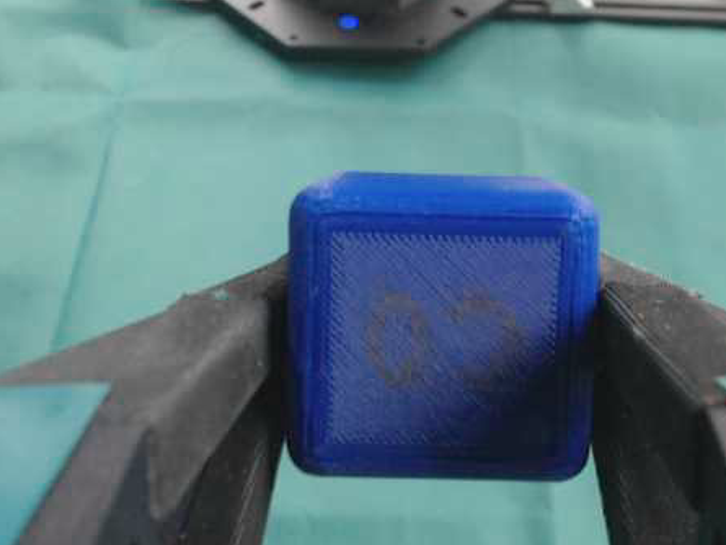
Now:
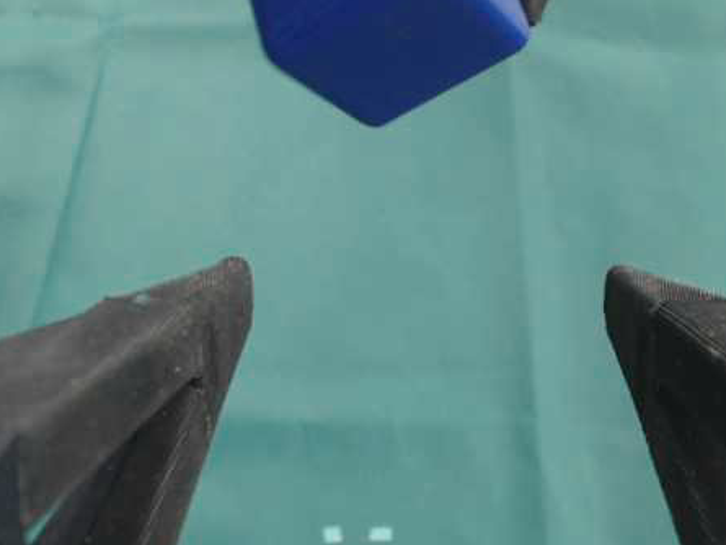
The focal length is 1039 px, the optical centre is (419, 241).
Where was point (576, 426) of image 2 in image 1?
[592, 520]
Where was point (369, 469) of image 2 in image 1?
out of view
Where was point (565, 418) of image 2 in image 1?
[580, 511]
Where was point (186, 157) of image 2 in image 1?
[194, 235]
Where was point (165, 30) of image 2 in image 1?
[174, 105]
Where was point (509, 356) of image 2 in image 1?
hidden
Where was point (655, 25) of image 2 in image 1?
[668, 101]
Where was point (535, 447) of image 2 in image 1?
[550, 543]
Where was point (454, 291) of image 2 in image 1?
hidden
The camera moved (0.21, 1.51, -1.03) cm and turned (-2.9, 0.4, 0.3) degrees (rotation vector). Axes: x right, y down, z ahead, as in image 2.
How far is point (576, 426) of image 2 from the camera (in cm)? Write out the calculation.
Same point in image 1: (592, 520)
Lens distortion: small
Without the rotation = (592, 520) rotated by (2.9, -0.4, -0.3) degrees = (584, 463)
Parallax in y = 463 - 426 = 37 px
Pixels from centre = 463 - 241 = 222 px
Depth = (focal length * move down - pixels from centre * move ahead) / parallax = (1039 * 1.51 - 222 * (-1.03)) / 37 = (1568.89 - (-228.66)) / 37 = 1797.55 / 37 = 48.6 cm
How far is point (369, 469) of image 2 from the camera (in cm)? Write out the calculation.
Same point in image 1: out of view, so can't triangulate
Depth by eye: about 46.5 cm
